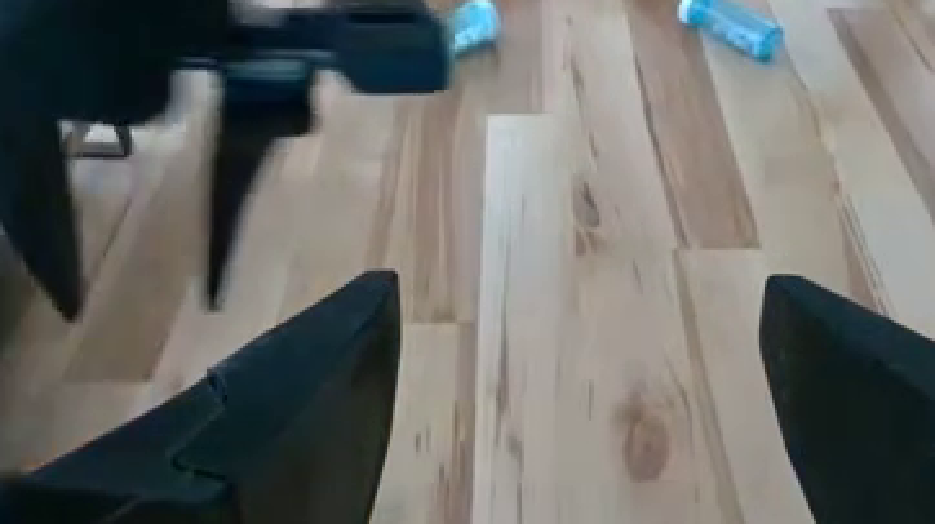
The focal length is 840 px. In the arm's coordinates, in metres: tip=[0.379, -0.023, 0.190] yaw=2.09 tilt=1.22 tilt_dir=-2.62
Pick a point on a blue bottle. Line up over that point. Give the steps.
Blue bottle: at (708, 11)
Going straight down, the gripper lands: below the image
Error right in the image: about 0.104 m
Error up in the image: about 0.390 m
Image right, in the arm's axes = (cos(yaw), sin(yaw)) = (cos(2.09), sin(2.09)) = (-0.496, 0.868)
Image up, in the arm's axes = (-sin(yaw), cos(yaw)) = (-0.868, -0.496)
Move = error right * image right + error up * image up = 0.104 * (-0.496, 0.868) + 0.390 * (-0.868, -0.496) = (-0.390, -0.103) m
Goal = tip + move = (0.379, -0.023) + (-0.390, -0.103) = (-0.011, -0.126) m
Length of the move = sqrt((-0.390)^2 + (-0.103)^2) = 0.403 m
Lined up before the move (within 0.02 m)? 0.403 >= 0.02, so no
